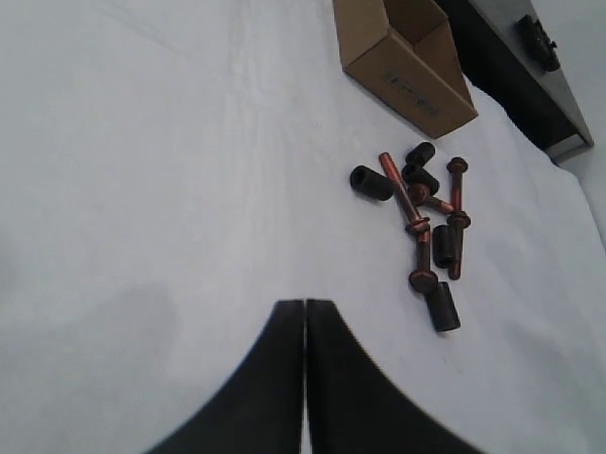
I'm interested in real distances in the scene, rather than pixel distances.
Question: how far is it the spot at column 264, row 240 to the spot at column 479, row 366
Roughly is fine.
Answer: 225 mm

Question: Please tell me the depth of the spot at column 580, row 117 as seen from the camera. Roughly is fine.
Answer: 945 mm

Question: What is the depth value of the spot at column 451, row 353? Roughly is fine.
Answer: 381 mm

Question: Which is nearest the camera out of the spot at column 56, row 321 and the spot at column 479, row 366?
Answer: The spot at column 56, row 321

